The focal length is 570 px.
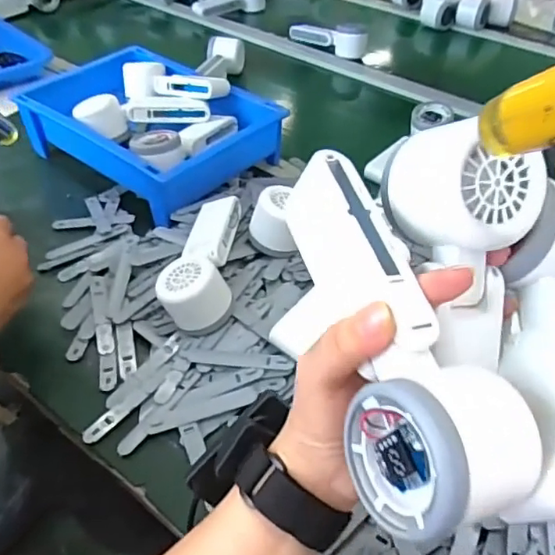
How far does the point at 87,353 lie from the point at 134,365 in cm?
5.0

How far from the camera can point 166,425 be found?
1.551 feet

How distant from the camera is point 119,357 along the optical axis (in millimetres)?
530

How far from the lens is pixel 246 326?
0.53 meters

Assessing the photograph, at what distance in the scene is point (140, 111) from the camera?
0.73 meters

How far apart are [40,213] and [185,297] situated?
13.01 inches

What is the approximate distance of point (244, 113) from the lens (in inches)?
29.59

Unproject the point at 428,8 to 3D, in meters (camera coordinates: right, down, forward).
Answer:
(0.327, -0.582, 1.229)

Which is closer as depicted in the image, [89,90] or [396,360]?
[396,360]

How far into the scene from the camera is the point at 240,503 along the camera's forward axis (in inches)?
11.01

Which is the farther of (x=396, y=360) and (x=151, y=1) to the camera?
(x=151, y=1)

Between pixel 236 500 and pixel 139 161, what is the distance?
458mm

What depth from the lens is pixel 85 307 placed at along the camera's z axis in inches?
22.29

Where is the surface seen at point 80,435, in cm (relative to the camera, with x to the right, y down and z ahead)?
(-16.2, 13.1, 47.0)

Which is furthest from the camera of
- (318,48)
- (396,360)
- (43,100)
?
(318,48)

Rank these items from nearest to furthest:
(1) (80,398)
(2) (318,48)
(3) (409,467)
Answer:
1. (3) (409,467)
2. (1) (80,398)
3. (2) (318,48)

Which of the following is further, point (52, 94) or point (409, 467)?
point (52, 94)

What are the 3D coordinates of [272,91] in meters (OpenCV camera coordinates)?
(-0.015, -0.530, 1.624)

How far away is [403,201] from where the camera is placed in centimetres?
26.7

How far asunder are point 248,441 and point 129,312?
289mm

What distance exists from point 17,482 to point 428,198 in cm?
52.9

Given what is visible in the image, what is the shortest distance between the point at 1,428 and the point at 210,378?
0.26 m

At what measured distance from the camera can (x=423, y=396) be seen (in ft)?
0.65
